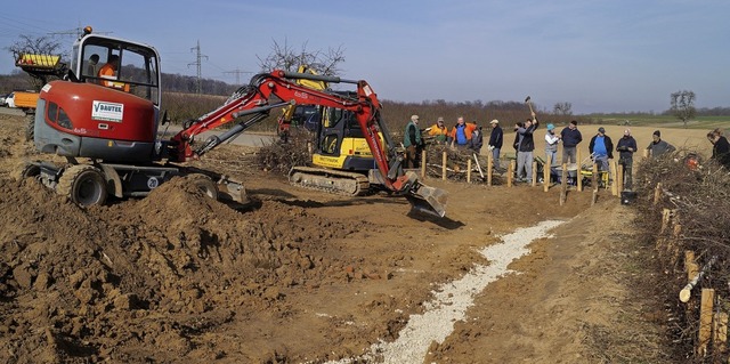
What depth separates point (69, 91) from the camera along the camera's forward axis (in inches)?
364

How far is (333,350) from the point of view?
20.7 ft

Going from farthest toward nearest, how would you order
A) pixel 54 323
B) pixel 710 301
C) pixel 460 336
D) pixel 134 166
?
pixel 134 166
pixel 460 336
pixel 54 323
pixel 710 301

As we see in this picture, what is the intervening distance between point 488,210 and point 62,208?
34.2 feet

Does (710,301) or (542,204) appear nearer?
(710,301)

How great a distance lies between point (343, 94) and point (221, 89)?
5751 centimetres

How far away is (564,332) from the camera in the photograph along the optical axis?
6438 mm

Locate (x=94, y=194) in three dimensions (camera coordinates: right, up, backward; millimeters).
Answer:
(-3972, -184, -9484)

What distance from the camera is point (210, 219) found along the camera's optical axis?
9.19 m

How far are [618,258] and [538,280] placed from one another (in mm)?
1127

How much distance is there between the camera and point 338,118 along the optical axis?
16234 mm

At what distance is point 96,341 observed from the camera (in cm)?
575

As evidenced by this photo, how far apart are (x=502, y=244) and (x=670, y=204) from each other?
296 centimetres

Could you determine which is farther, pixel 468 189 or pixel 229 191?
pixel 468 189

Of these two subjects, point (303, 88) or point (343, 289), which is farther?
point (303, 88)

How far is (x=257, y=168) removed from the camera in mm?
19672

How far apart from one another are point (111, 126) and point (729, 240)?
812cm

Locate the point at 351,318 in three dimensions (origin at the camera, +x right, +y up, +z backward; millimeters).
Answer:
(-148, -1548, -7316)

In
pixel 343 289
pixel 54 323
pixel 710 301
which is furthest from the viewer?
pixel 343 289

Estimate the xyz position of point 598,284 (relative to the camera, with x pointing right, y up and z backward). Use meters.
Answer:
(2.85, -1.25, -7.89)

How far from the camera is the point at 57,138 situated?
30.9 feet

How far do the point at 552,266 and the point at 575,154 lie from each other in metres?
10.0

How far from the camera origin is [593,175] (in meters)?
15.6
